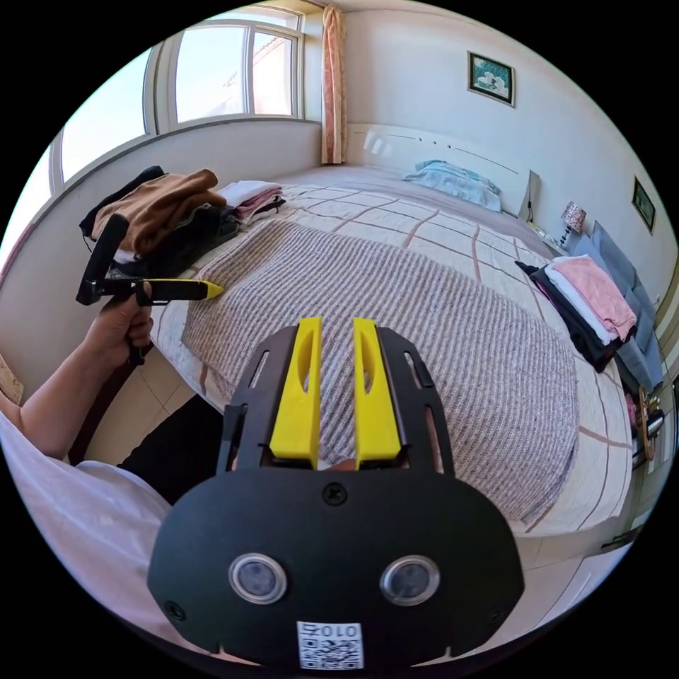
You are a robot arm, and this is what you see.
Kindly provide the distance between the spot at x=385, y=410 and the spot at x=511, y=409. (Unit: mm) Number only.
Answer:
181
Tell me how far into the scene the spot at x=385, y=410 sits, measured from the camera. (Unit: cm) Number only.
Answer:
7.2
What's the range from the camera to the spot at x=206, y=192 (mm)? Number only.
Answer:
325
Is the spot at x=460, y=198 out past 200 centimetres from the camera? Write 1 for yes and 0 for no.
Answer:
0
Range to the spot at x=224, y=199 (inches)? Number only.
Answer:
15.1
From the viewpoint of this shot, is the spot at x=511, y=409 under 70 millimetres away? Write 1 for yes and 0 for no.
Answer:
0
